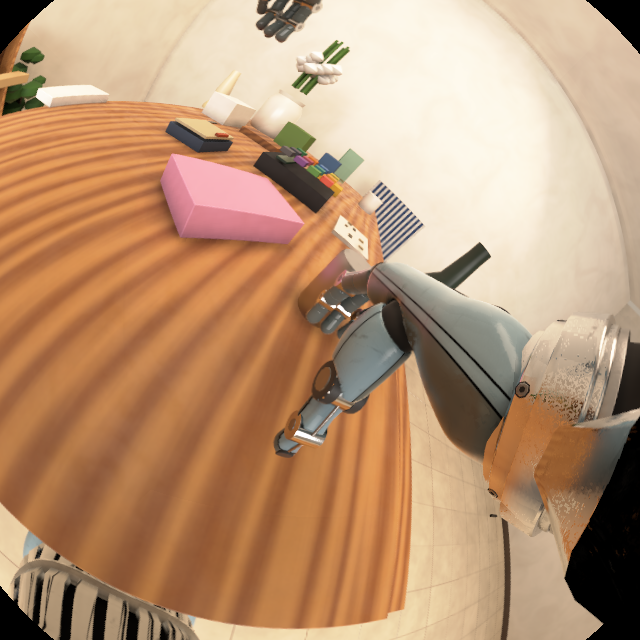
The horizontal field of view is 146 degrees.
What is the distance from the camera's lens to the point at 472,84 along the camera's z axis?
3.347 feet

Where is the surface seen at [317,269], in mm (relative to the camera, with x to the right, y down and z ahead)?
(-4, -89, 435)

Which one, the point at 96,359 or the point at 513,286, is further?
the point at 513,286

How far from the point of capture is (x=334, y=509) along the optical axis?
18.4 cm

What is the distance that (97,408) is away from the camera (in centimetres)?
11.4

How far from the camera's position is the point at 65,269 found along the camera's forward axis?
5.34 inches

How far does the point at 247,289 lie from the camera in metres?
0.287

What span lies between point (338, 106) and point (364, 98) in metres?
0.204

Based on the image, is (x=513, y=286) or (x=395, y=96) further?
(x=513, y=286)

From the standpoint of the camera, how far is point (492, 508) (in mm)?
1817

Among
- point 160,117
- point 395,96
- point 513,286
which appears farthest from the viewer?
point 513,286

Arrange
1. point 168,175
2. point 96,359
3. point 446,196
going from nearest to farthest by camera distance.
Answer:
point 96,359 < point 168,175 < point 446,196

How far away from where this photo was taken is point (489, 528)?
155.6cm

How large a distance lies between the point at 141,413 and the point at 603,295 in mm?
3889

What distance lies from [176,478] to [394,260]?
2.146 m

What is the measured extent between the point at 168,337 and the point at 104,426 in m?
0.093

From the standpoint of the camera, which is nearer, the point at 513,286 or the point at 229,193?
the point at 229,193

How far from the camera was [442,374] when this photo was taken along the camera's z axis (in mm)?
64

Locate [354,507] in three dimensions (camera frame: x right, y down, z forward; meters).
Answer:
(0.034, 0.184, 0.197)

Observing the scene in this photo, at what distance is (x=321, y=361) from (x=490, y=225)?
215.7 centimetres

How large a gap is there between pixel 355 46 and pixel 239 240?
204.6 centimetres

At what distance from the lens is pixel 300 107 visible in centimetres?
92.5

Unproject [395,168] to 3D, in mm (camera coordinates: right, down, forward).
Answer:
(569, -1142, 1595)
